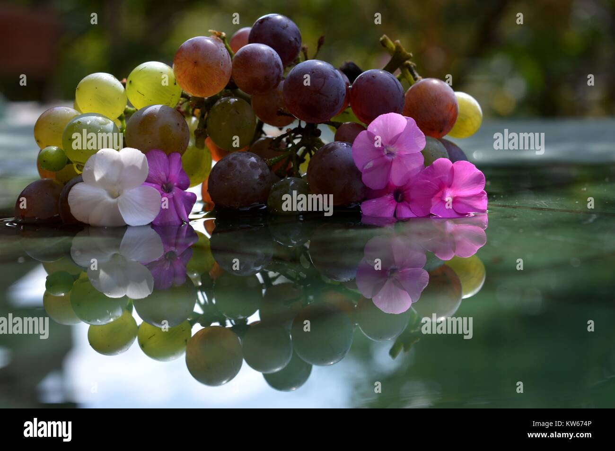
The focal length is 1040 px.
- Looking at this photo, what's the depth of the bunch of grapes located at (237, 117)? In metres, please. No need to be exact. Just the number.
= 0.35
